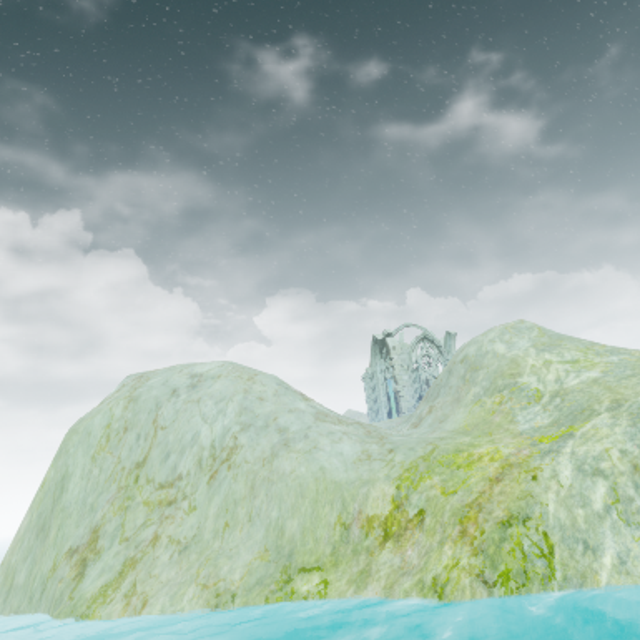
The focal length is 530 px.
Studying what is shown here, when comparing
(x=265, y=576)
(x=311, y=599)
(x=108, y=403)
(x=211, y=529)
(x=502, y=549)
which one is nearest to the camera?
(x=502, y=549)

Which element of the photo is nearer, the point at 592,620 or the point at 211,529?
the point at 592,620

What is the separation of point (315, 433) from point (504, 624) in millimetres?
9085

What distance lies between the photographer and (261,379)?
73.1 ft

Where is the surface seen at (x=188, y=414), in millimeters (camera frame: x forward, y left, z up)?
(21254, 4809, -3560)

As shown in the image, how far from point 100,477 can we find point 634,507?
705 inches

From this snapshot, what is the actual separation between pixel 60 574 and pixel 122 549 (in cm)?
254

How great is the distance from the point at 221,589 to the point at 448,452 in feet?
22.7

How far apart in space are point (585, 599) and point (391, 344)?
38.6m

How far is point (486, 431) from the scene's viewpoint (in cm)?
1636

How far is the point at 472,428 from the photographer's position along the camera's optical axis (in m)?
17.2

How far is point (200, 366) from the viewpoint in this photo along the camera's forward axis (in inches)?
977

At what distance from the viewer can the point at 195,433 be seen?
66.7ft

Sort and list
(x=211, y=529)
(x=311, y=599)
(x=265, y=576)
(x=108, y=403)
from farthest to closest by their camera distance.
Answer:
(x=108, y=403) → (x=211, y=529) → (x=265, y=576) → (x=311, y=599)

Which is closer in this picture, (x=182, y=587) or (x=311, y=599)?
(x=311, y=599)

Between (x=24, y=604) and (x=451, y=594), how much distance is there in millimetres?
15399

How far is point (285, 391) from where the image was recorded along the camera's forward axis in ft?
70.0

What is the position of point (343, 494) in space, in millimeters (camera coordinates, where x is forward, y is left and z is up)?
(15496, -760, -4888)

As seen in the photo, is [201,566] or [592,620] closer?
[592,620]

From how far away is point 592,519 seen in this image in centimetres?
1094

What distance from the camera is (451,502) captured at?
13.3 meters

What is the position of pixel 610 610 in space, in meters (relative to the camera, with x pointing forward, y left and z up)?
(9.61, -5.28, -5.24)

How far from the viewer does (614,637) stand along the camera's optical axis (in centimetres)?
927
